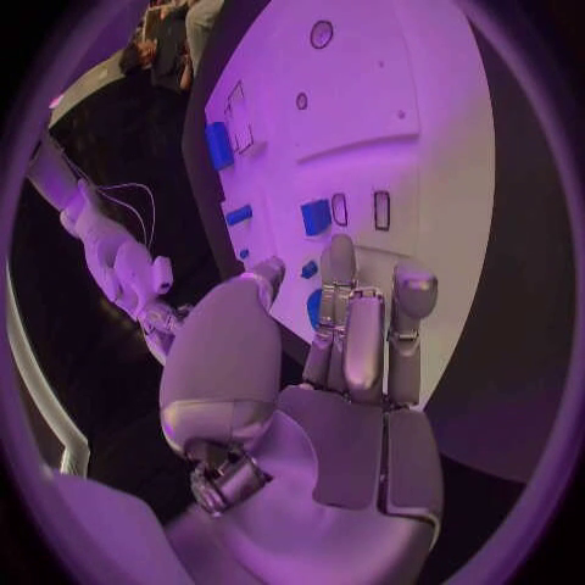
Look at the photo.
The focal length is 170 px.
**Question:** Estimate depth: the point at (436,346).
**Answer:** approximately 11.6 cm

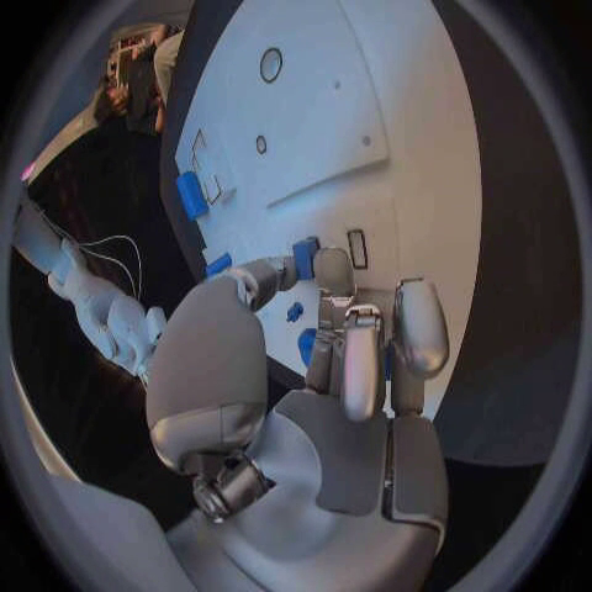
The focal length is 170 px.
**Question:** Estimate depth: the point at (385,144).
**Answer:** approximately 6.7 cm

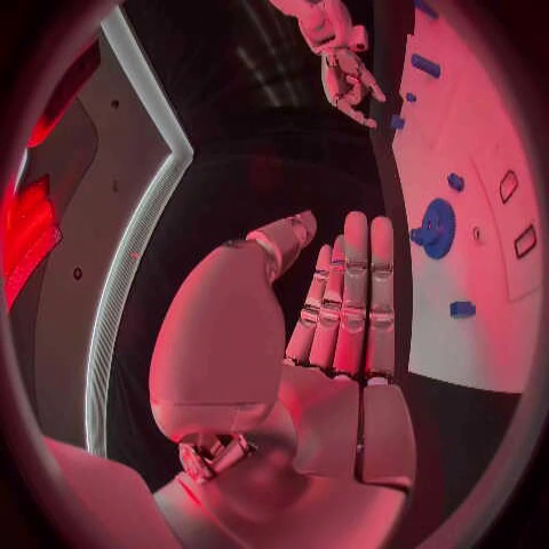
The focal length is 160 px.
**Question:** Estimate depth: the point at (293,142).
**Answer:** approximately 91.3 cm

